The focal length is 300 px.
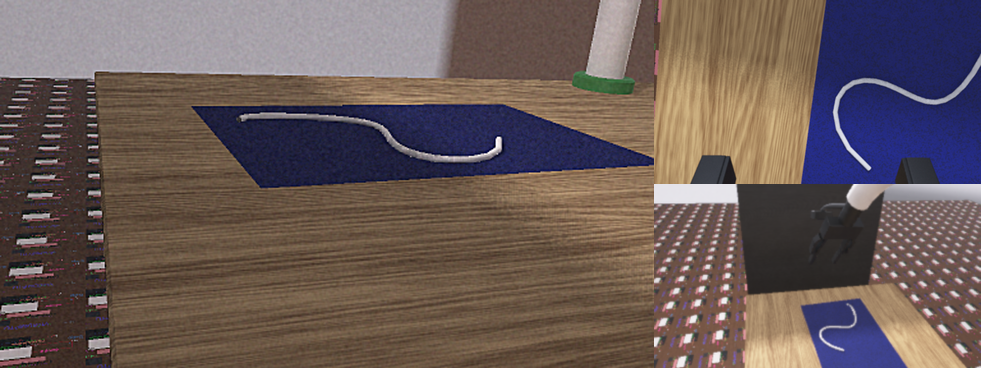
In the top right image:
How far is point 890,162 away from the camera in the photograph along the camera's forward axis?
395mm

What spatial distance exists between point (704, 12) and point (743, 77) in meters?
0.096

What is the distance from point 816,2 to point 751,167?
239 mm

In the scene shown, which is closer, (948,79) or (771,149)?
(948,79)

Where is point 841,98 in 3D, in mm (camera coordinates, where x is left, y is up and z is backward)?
(-31, -9, -386)

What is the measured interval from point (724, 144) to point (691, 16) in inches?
6.95

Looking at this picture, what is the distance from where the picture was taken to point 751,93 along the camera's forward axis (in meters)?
0.400

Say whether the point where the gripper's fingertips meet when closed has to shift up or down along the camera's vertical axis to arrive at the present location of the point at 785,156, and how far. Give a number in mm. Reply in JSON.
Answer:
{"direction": "down", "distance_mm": 57}

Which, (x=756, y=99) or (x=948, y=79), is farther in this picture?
(x=756, y=99)

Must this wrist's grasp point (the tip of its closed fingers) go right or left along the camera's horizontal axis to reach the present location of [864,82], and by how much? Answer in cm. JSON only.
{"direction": "right", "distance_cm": 5.9}

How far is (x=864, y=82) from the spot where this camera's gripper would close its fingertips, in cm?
26.8

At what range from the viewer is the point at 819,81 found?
38.5cm

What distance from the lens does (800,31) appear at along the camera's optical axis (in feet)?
1.232

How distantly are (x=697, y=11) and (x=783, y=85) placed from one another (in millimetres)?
145

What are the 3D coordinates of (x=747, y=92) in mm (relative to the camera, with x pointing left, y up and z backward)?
(93, 0, -400)

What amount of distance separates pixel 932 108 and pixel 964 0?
5.14 inches

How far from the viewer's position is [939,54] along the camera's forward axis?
36.0cm

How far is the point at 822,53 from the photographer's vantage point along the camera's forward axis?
37.7cm

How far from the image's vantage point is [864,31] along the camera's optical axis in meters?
0.366

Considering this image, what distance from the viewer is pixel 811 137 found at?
15.82 inches

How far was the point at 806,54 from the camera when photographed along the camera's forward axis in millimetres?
380

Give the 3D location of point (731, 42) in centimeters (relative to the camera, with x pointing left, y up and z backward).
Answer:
(11.1, 6.4, -38.9)

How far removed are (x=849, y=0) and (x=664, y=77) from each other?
0.269 m

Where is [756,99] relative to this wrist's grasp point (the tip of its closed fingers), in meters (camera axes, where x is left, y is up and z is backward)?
(0.080, 0.021, -0.280)
